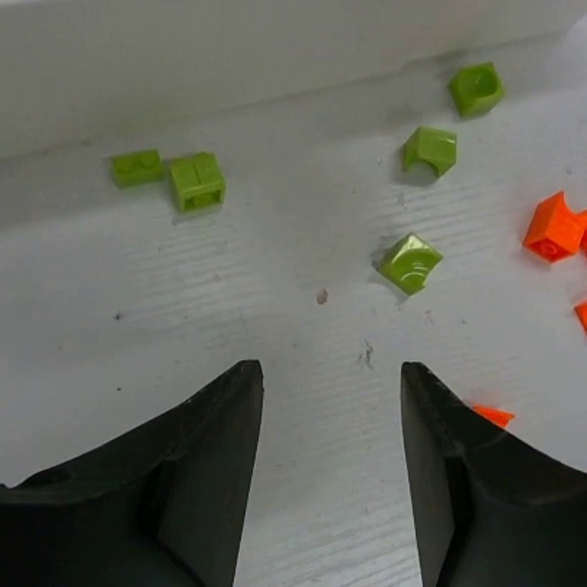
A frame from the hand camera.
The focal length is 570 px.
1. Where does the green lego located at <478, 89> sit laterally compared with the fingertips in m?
right 0.055
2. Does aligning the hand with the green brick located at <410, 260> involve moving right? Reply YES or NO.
YES.
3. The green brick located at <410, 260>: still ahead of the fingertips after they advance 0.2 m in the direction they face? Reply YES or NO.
NO.
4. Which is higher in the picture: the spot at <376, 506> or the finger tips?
The finger tips.
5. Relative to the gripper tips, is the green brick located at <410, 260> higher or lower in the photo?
Higher.
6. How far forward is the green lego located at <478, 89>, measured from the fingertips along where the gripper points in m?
0.138
